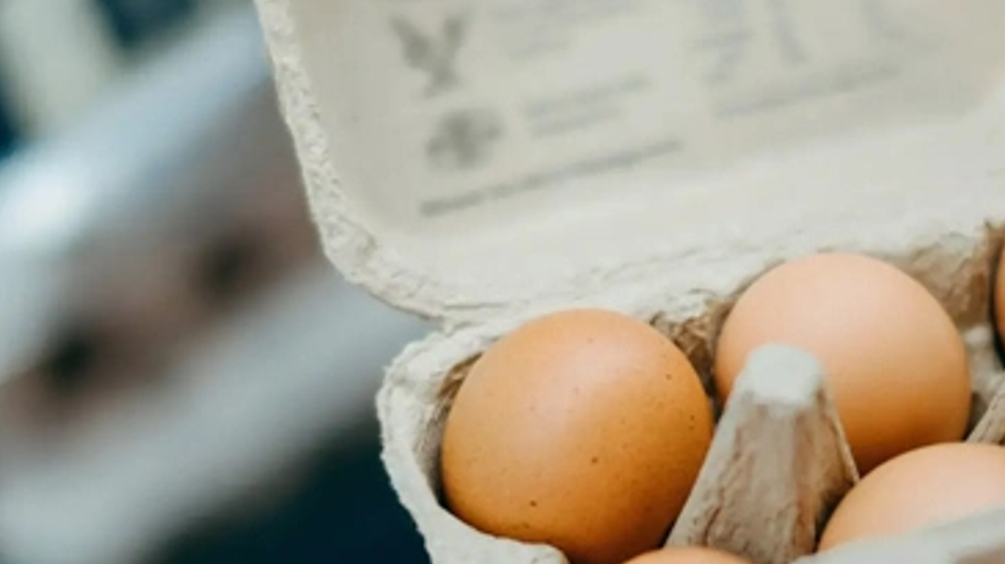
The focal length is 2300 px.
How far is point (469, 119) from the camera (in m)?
0.414
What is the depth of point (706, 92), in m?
0.422
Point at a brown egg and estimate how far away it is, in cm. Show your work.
Pixel: (576, 438)
Edges: (441, 482), (706, 394)
Span in the image = √((706 - 441)² + (482 - 394)²) = 279 px
Real span ≈ 4.4 cm
Distance from the camera = focal length · real span / span in the image = 2300 · 4.4 / 279 = 36.3 cm
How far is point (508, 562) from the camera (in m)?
0.352
